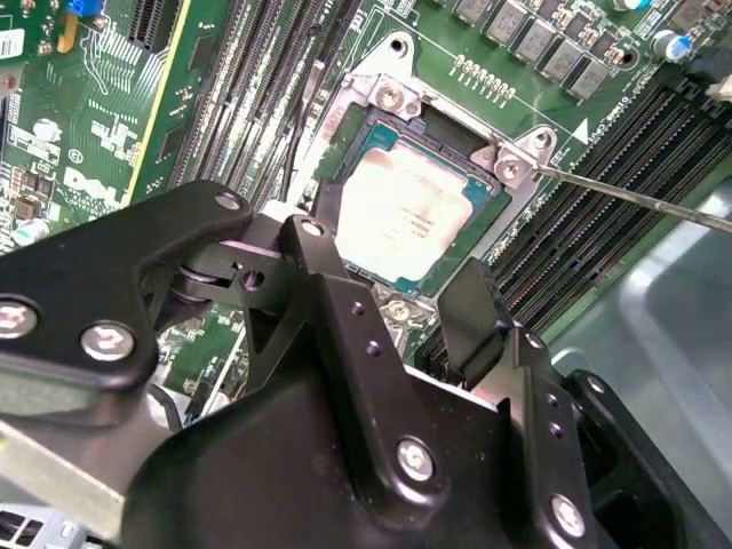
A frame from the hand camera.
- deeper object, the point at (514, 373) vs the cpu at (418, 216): cpu at (418, 216)
